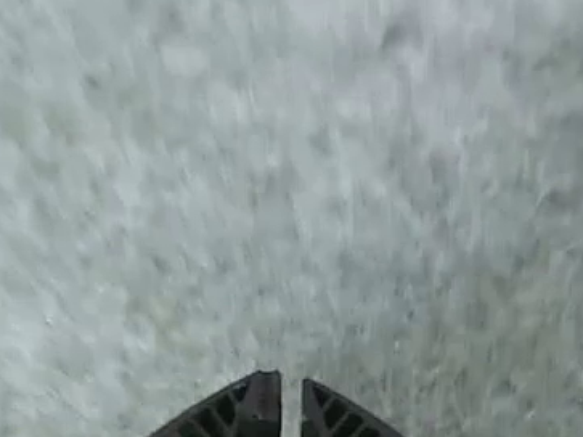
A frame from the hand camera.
3D distance between the surface at (522, 52) and the surface at (355, 187) (mm):
50
the surface at (522, 52) camera range (mm):
168
the surface at (355, 187) camera distance (mm):
163
depth to the surface at (235, 7) (mm):
176
